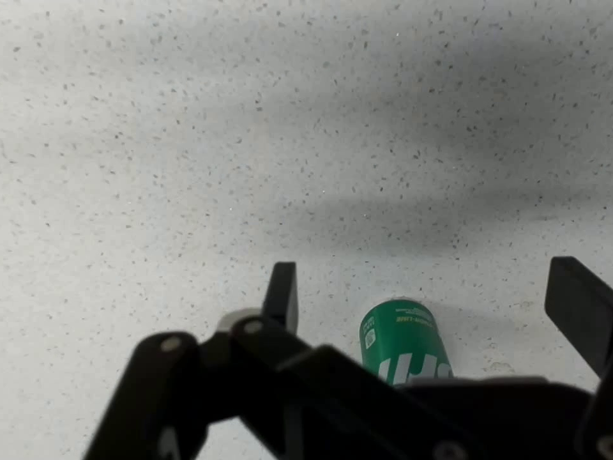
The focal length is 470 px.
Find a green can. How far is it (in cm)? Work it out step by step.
Position in the image: (402, 345)
Edge pixels: (361, 347), (439, 335)
Apparent span = √((439 − 361)² + (347 − 335)²) = 79 px
Actual span ≈ 5.3 cm
Distance = focal length × actual span ÷ apparent span = 470 × 5.3 ÷ 79 = 31.5 cm
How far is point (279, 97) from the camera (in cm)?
27.0
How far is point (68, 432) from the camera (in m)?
0.393
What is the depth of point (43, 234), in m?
0.307
